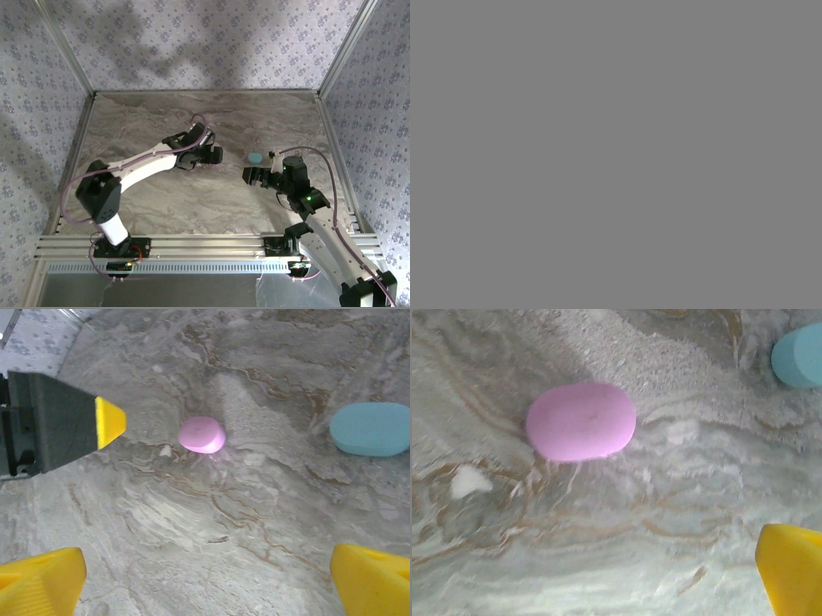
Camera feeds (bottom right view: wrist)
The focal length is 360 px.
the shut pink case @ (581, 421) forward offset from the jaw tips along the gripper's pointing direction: 10.0 centimeters
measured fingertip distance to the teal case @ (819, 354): 21.6 centimeters
